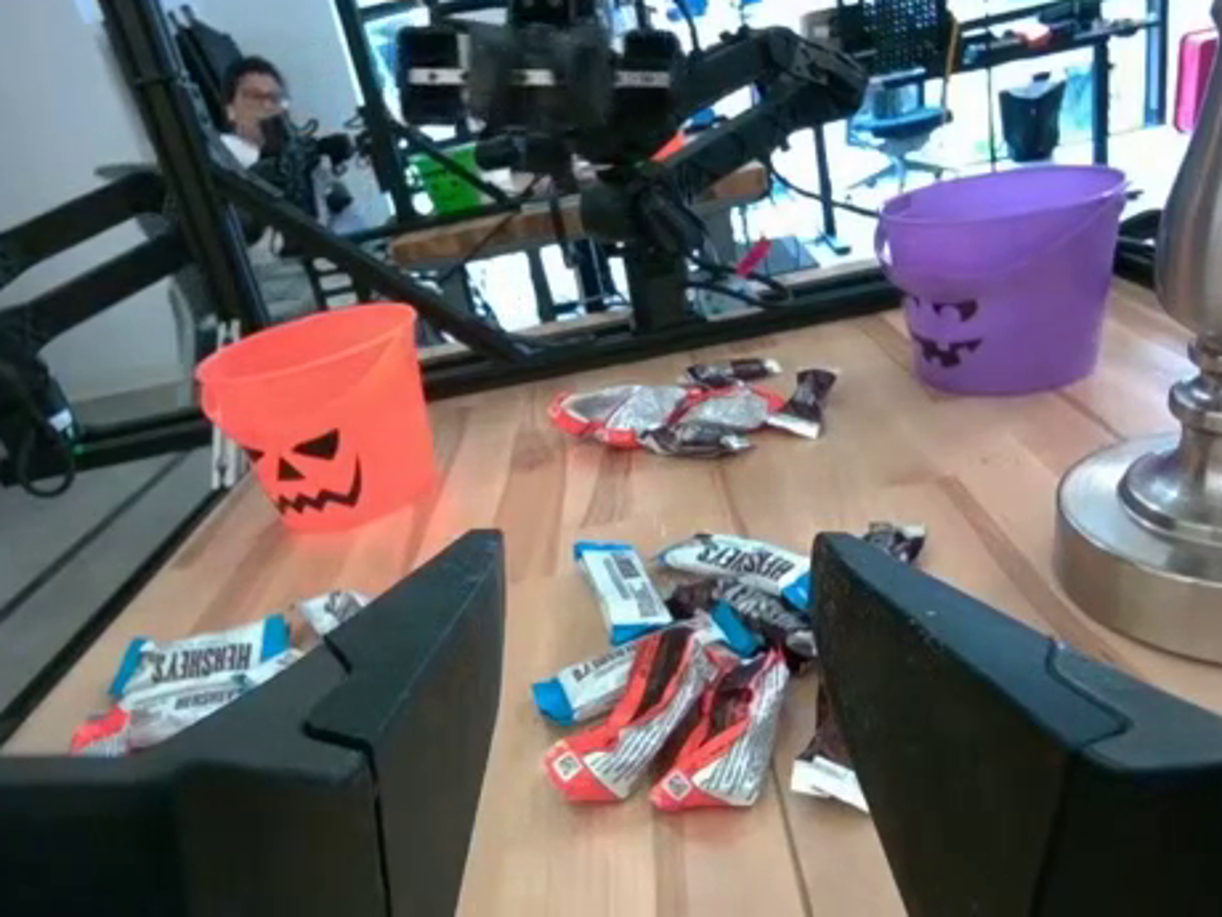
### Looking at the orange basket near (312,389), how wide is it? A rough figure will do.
119 millimetres

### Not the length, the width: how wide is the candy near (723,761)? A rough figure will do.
27 millimetres

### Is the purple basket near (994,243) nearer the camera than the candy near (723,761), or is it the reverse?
the candy

